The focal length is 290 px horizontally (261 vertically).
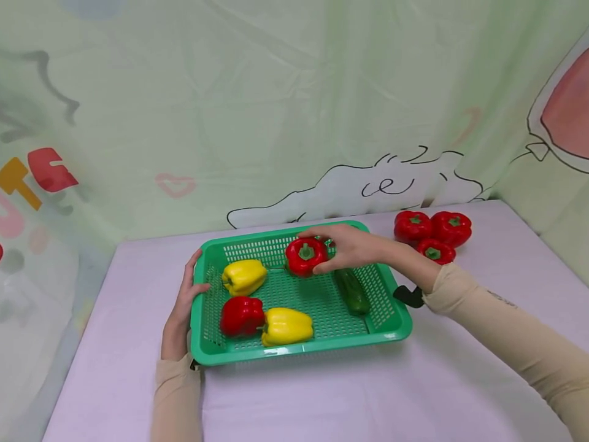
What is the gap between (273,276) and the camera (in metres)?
0.64

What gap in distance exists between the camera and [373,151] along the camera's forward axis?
59.4 cm

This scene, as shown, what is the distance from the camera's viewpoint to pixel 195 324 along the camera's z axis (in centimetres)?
47.6

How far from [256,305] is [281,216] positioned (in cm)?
29.2

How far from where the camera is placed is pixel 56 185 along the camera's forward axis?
0.53 meters

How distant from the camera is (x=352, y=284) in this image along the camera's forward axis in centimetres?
59.5

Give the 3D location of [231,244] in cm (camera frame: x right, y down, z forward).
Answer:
(-13.5, 5.5, 61.2)

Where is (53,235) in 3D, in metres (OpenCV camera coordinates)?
(-0.462, 0.031, 0.520)

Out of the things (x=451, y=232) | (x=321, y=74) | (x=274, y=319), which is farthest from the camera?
(x=451, y=232)

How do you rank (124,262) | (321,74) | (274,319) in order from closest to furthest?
(321,74), (274,319), (124,262)

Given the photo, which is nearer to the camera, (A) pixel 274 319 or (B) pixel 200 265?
(A) pixel 274 319

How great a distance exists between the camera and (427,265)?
1.318 feet

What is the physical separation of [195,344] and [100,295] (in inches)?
13.45

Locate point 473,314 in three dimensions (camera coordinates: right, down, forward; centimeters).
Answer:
(20.6, 12.0, 36.2)

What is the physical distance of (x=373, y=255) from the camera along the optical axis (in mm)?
418

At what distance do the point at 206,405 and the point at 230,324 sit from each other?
0.15 metres

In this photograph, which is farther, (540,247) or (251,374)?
(540,247)

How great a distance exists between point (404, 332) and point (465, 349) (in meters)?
0.16

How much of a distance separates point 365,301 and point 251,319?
217 millimetres

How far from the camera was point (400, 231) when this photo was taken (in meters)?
0.64

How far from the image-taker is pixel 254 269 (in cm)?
60.3

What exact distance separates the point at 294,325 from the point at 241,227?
13.47 inches
